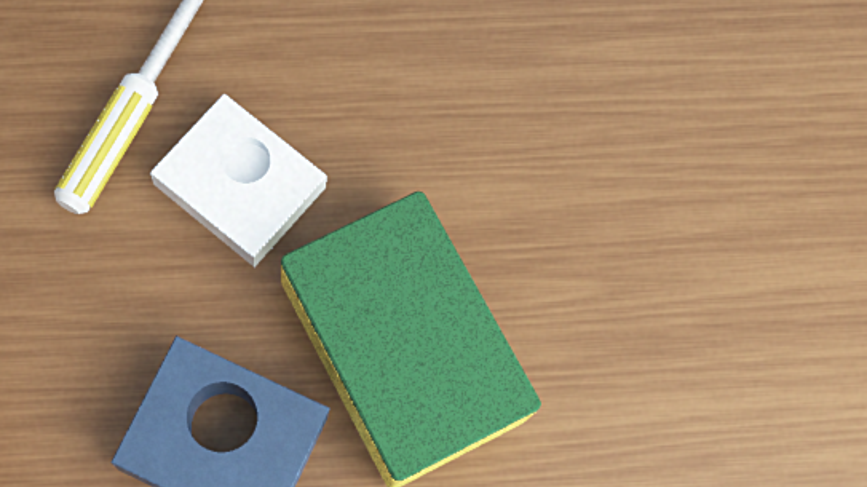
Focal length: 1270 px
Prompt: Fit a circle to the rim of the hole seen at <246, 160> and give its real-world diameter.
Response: roughly 23 millimetres

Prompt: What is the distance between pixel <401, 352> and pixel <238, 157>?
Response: roughly 127 millimetres

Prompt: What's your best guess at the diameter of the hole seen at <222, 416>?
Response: roughly 31 millimetres

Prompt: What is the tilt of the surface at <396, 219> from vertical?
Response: roughly 90°

